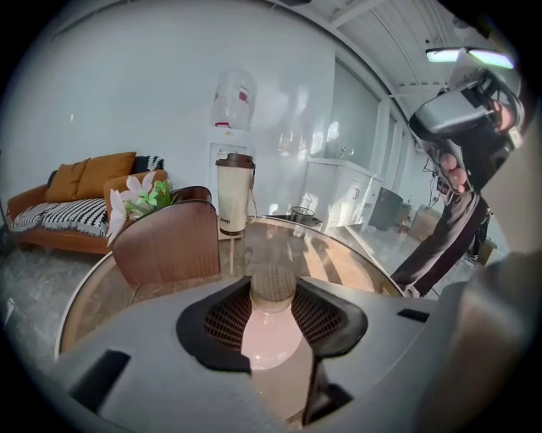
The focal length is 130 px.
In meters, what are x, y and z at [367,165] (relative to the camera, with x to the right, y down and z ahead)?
(1.856, -0.958, 2.051)

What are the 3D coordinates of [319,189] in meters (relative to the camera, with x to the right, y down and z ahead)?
(0.498, -0.264, 1.253)

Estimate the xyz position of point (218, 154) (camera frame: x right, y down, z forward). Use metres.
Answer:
(-0.341, -0.396, 0.759)

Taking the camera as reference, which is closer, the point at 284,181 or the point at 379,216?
the point at 284,181

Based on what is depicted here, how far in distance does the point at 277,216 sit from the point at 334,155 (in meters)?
1.194

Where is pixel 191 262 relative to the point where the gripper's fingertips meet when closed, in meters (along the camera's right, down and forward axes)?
(-0.128, 0.019, 0.059)

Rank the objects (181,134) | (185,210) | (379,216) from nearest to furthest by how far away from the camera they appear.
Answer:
(185,210) → (181,134) → (379,216)

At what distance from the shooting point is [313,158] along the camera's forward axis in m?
1.288

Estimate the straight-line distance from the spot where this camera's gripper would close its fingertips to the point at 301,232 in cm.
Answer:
33.1

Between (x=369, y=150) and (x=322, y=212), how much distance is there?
1.960 meters

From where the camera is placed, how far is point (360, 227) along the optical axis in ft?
5.360

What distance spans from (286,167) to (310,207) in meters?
0.518

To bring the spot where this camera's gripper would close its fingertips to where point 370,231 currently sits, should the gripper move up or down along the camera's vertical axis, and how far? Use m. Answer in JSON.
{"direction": "down", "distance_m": 0.200}

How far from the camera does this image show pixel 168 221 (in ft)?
0.436

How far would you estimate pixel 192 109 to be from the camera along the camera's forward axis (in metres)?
0.785

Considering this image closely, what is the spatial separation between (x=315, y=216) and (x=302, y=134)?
2.999 feet

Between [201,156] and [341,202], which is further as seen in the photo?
[341,202]

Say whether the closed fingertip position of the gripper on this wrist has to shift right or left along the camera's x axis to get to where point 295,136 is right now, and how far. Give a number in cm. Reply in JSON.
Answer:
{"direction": "right", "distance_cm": 25.3}

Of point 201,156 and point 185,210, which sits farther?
point 201,156

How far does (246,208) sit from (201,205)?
0.156 meters

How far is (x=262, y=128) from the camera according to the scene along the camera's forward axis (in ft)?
3.485

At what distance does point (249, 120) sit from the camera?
992mm

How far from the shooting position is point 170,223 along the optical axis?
13.5cm

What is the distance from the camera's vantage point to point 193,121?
831 millimetres

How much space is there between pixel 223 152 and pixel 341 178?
985 mm

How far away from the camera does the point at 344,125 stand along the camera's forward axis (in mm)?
1494

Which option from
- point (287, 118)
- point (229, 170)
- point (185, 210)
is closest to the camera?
point (185, 210)
